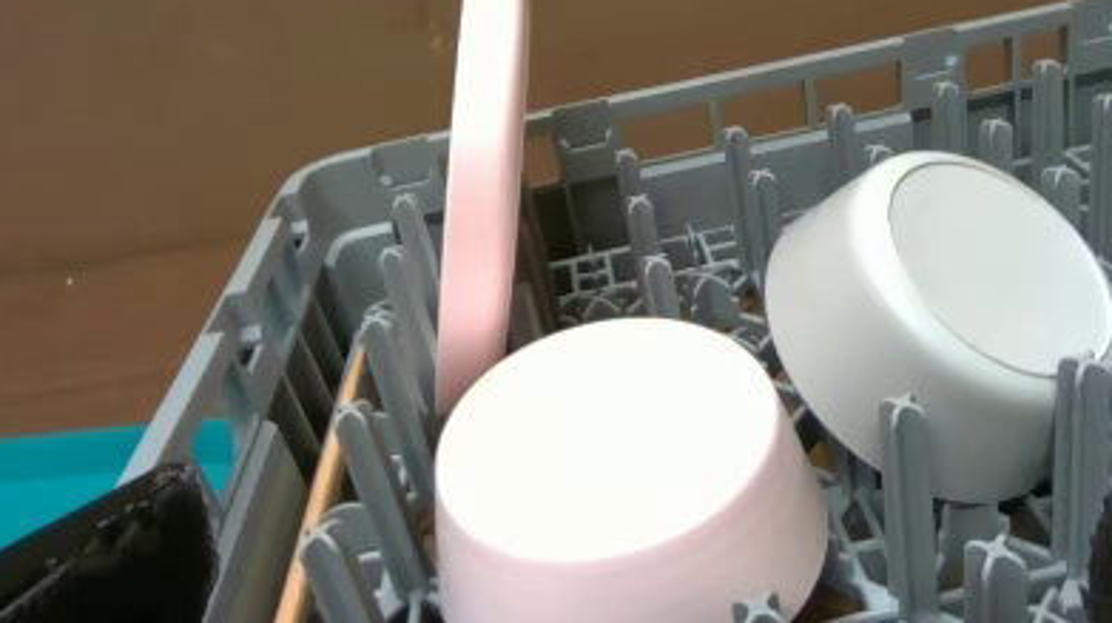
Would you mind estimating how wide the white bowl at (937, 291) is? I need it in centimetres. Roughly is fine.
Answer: 9 centimetres
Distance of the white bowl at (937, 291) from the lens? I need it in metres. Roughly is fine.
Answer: 0.27 metres
